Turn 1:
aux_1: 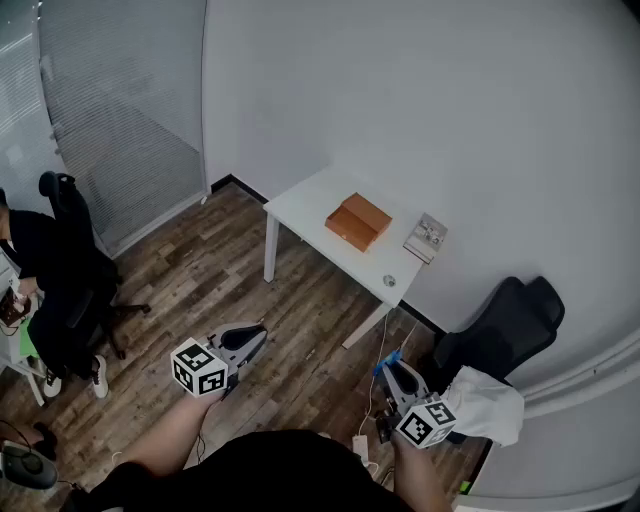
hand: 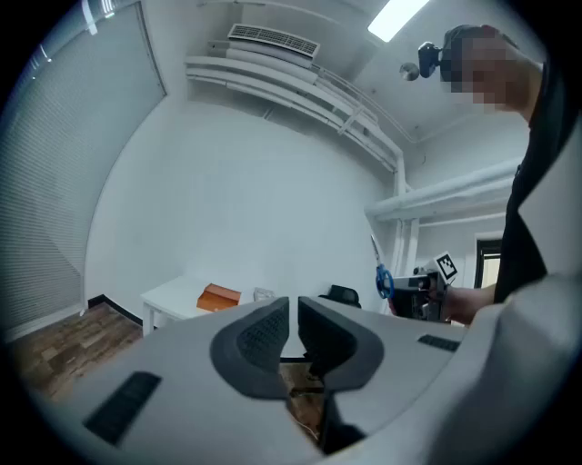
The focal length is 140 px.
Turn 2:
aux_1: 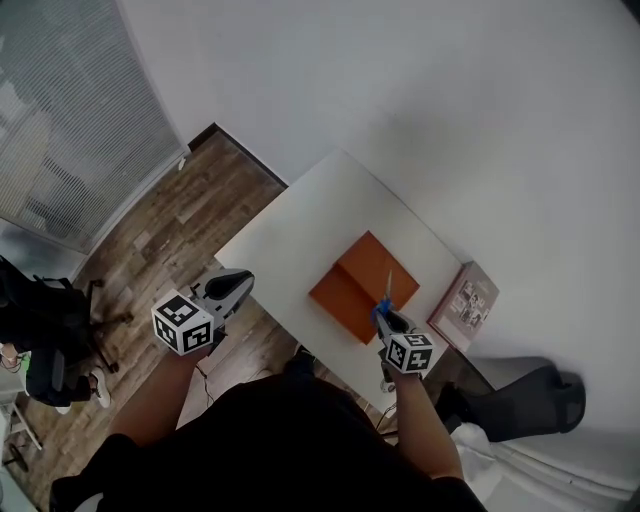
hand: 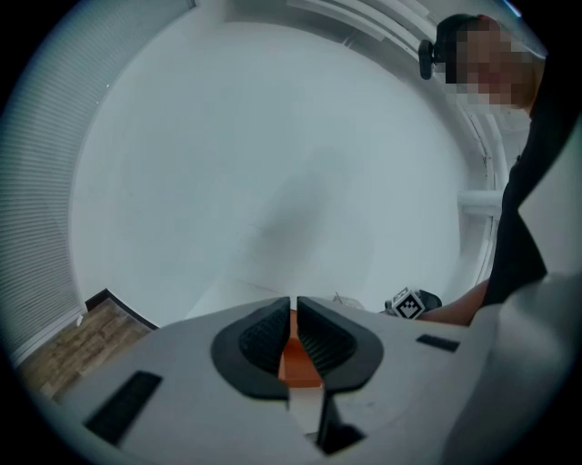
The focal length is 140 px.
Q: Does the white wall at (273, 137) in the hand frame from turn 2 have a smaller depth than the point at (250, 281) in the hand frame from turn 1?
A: Yes
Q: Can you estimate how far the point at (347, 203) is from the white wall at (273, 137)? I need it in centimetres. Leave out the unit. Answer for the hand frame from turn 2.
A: 48.8
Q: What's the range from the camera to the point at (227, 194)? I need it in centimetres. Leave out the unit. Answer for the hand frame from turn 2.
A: 57.7
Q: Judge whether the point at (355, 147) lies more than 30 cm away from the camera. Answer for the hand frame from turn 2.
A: Yes
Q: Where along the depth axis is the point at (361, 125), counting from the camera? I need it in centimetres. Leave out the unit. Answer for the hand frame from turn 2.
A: 61.0
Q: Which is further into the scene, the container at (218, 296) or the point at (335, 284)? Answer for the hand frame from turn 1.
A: point at (335, 284)
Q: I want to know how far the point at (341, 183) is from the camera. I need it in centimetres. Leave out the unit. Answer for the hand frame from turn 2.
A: 64.4
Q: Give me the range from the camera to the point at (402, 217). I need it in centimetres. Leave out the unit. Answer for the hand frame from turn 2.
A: 73.0
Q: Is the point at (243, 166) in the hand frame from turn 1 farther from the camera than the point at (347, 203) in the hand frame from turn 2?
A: Yes
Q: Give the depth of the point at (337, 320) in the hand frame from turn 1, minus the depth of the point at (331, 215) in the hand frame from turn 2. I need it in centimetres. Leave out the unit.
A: -59.4
